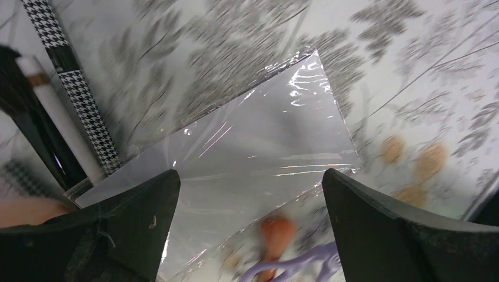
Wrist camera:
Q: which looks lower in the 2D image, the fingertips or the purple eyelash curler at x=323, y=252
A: The purple eyelash curler at x=323, y=252 is lower in the 2D image.
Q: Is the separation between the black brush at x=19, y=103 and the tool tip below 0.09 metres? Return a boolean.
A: False
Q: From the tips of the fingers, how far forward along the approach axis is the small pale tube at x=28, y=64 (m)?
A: Close to 0.020 metres.
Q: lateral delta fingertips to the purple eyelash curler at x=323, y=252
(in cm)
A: About 5.0 centimetres right, I think.
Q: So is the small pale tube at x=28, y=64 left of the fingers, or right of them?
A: That's left.
